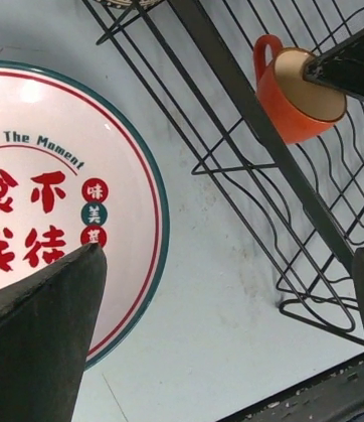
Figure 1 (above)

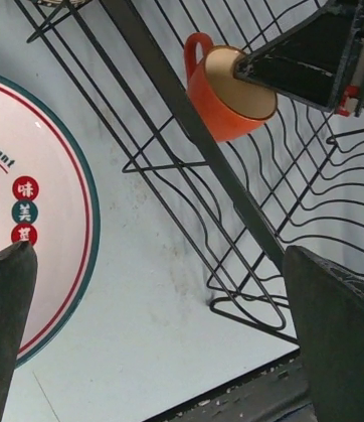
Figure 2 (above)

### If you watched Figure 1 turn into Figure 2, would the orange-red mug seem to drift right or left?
left

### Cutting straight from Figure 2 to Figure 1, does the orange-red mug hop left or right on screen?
right

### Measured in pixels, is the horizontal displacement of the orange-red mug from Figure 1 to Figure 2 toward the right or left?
left

